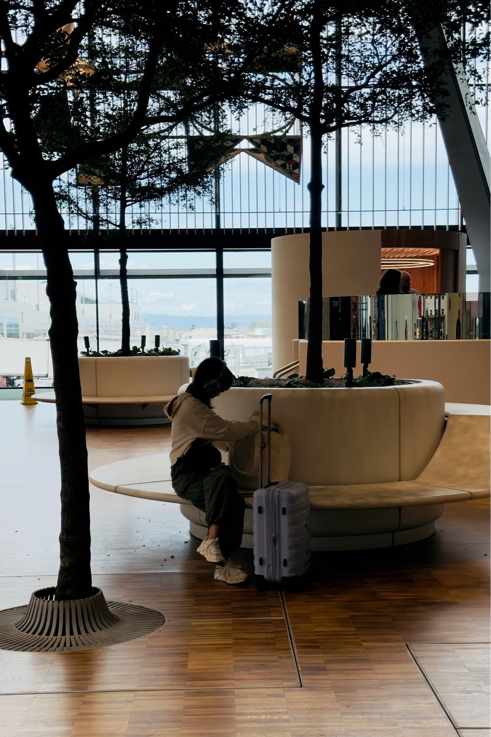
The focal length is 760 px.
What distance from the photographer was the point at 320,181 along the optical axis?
5.38 metres

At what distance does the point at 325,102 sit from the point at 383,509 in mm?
2910

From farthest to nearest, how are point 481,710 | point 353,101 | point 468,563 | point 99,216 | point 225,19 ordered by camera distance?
point 99,216
point 353,101
point 468,563
point 225,19
point 481,710

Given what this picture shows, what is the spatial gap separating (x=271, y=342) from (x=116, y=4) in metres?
11.8

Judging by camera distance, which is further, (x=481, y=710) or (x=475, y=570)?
(x=475, y=570)

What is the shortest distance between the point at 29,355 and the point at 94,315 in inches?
72.7

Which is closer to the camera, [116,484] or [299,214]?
[116,484]

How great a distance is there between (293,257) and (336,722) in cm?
1119

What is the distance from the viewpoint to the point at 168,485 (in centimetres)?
457

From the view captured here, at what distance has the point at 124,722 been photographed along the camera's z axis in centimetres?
250

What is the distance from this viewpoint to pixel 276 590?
3867mm

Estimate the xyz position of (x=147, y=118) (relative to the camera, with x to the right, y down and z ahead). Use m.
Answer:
(-0.44, -1.12, 3.43)

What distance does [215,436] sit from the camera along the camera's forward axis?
13.4 feet

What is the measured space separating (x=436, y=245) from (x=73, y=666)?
990cm

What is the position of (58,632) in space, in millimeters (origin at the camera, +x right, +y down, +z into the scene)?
(-801, 1129, 3254)

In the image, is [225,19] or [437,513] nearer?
[225,19]

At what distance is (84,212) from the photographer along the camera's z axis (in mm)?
13625

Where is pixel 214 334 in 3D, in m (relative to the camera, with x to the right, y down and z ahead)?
(-0.71, -0.77, 17.28)

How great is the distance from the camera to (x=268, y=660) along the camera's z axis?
9.80 ft

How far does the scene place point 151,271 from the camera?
17.2 meters

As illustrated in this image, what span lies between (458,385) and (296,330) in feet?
17.1

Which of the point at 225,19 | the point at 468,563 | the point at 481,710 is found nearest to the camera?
the point at 481,710

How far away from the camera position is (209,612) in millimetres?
3535
